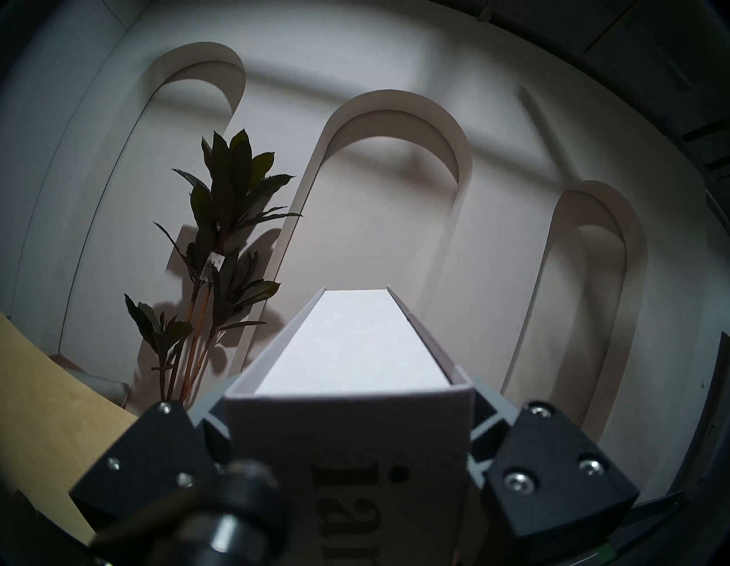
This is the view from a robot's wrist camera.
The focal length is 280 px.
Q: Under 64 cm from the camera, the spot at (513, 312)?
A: No
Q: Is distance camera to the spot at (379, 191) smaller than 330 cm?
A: Yes
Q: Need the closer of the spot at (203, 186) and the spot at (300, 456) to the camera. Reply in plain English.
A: That's the spot at (300, 456).
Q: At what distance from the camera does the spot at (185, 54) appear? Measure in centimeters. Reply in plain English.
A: It's roughly 142 cm from the lens.
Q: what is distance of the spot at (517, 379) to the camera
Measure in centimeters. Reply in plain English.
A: I'd say 151 cm.
